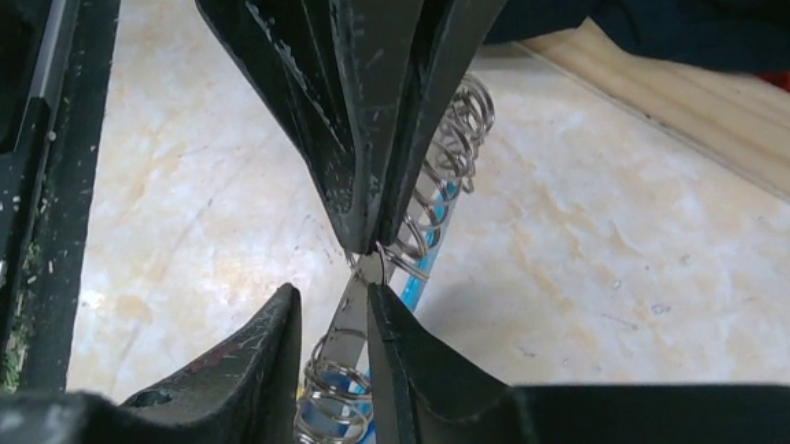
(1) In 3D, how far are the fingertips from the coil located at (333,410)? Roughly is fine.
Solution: The distance separating the coil located at (333,410) from the fingertips is 0.04 m.
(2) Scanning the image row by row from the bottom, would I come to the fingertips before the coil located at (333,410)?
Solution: No.
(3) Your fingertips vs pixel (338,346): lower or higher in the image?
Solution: The fingertips are higher in the image.
